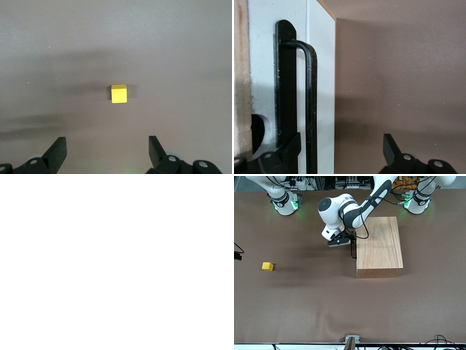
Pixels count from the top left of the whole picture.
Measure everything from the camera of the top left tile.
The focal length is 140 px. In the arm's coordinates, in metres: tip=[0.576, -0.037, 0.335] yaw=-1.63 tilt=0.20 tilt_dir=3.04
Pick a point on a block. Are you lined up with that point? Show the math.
Block: at (119, 93)
Where the gripper would land: (113, 74)
Gap right in the image ≈ 0.020 m
Gap up in the image ≈ -0.055 m
Image right, in the arm's axes = (cos(yaw), sin(yaw)) = (cos(-1.63), sin(-1.63)) = (-0.059, -0.998)
Image up, in the arm's axes = (-sin(yaw), cos(yaw)) = (0.998, -0.059)
Move = gap right × image right + gap up × image up = 0.020 × (-0.059, -0.998) + (-0.055) × (0.998, -0.059) = (-0.056, -0.017) m
New position = tip + move = (0.576, -0.037) + (-0.056, -0.017) = (0.520, -0.054) m
Length of the move = √((-0.056)² + (-0.017)²) = 0.059 m
Lined up (within 0.02 m)? 0.059 ≥ 0.02, so no
